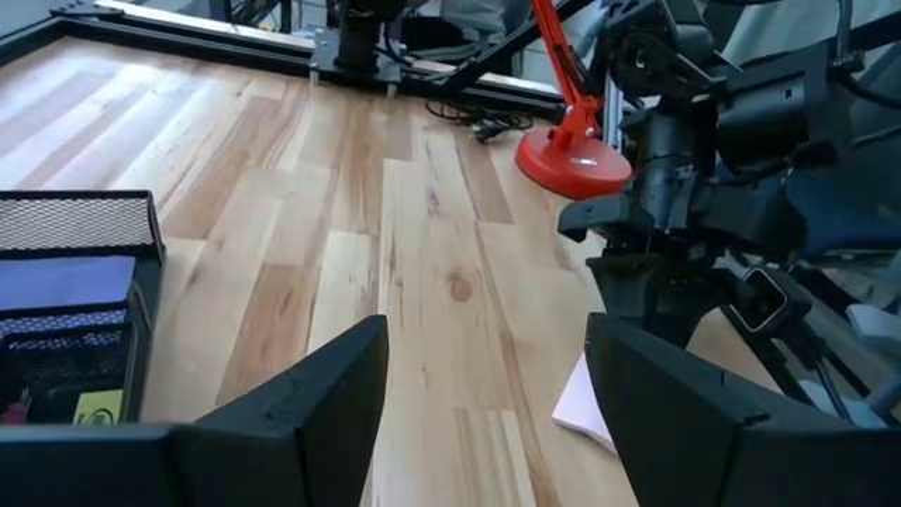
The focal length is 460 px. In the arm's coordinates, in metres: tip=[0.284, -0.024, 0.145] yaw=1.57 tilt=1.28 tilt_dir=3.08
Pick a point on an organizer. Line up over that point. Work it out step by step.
Organizer: at (73, 345)
Where the gripper would land: below the picture
Gap right in the picture ≈ -0.182 m
Gap up in the picture ≈ 0.082 m
Picture right, in the arm's axes = (cos(yaw), sin(yaw)) = (cos(1.57), sin(1.57)) = (0.001, 1.000)
Picture up, in the arm's axes = (-sin(yaw), cos(yaw)) = (-1.000, 0.001)
Move = gap right * picture right + gap up * picture up = -0.182 * (0.001, 1.000) + 0.082 * (-1.000, 0.001) = (-0.082, -0.182) m
Goal = tip + move = (0.284, -0.024) + (-0.082, -0.182) = (0.202, -0.206) m
Distance to move = sqrt((-0.082)^2 + (-0.182)^2) = 0.200 m
Lined up before the move (within 0.02 m)? 0.200 >= 0.02, so no
